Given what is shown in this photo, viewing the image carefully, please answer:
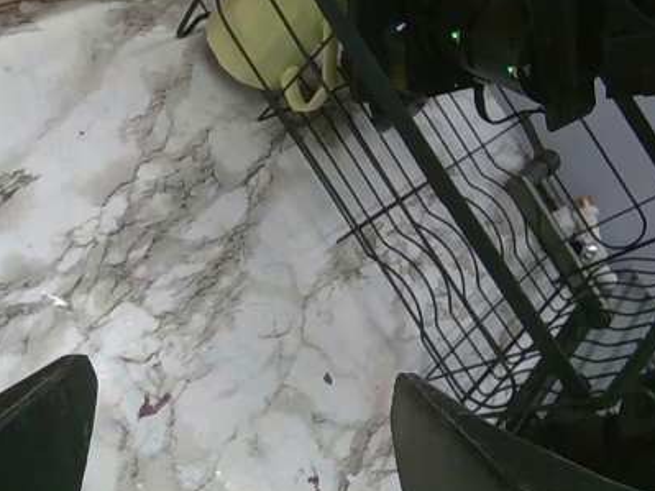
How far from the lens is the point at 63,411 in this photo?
0.12 m

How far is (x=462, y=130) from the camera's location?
2.422ft

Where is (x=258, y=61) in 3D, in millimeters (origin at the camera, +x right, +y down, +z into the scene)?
(-53, -138, 497)

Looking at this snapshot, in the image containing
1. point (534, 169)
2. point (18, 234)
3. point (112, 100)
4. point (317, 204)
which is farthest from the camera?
point (534, 169)

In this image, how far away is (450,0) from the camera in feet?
1.34

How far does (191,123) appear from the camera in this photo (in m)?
0.51

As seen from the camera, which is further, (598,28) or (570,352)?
(570,352)

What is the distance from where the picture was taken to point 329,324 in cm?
51.5

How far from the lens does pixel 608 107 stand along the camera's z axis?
75.5 centimetres

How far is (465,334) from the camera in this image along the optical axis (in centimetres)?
60.4

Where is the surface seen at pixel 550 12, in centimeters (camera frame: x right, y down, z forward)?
(10.8, -11.3, 33.9)

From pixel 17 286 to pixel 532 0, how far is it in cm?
32.6

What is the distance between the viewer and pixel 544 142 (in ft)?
2.65

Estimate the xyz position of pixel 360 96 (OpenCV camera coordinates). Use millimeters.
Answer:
(22, -103, 464)

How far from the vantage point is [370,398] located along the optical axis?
1.680 feet

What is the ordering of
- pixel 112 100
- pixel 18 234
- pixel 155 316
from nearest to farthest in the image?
pixel 18 234, pixel 155 316, pixel 112 100

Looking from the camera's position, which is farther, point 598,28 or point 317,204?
point 317,204

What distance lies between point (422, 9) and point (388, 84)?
0.05 m

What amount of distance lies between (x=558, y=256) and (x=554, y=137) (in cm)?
15.2

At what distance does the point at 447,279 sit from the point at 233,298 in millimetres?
214

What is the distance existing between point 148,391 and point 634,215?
62.2cm

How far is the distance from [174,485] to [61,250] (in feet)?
0.55

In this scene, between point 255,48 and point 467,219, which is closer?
point 467,219
